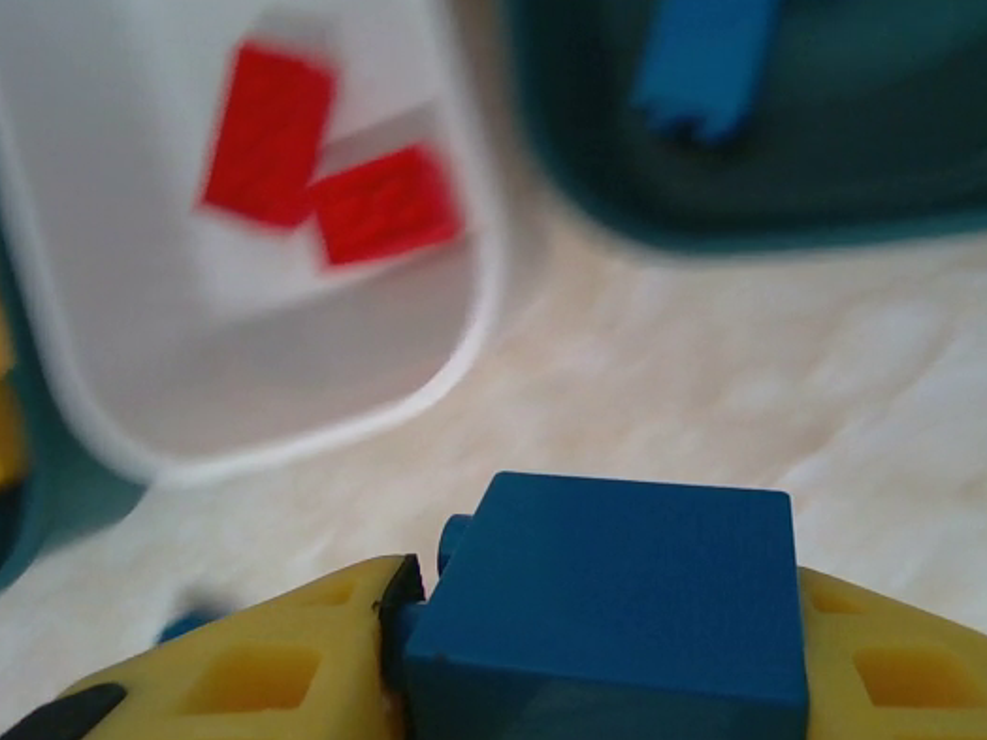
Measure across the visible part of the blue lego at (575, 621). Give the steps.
Real size ~ 3.4 cm
Opposite edges: (409, 621), (801, 621)
Apparent size = 801 - 409 = 392 px
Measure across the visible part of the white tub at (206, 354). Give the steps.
Real size ~ 16.0 cm
Opposite edges: (0, 204), (460, 69)
Apparent size = sqrt((460 - 0)**2 + (204 - 69)**2) = 479 px
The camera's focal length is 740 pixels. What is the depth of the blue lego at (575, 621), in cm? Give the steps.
Depth = focal length * real size / apparent size = 740 * 3.4 / 392 = 6.4 cm
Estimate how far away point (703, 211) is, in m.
0.242
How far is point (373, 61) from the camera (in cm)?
27.5
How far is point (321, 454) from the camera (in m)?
0.293
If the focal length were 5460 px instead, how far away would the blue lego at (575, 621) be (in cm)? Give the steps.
Depth = focal length * real size / apparent size = 5460 * 3.4 / 392 = 47.4 cm
